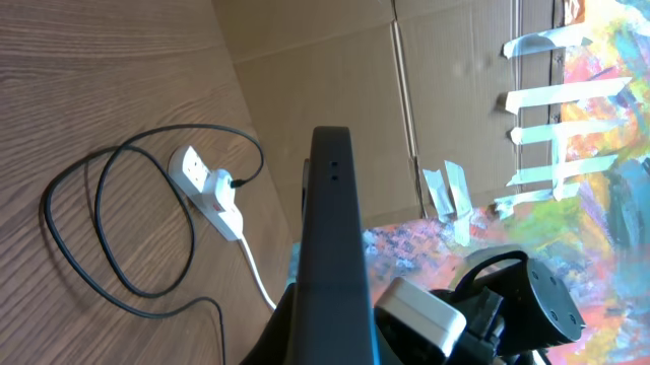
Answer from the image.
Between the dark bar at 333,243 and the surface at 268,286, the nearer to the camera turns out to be the dark bar at 333,243.
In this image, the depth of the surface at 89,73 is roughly 369 mm.
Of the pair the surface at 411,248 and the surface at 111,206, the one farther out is the surface at 411,248.
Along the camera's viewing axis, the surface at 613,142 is 977 mm out.
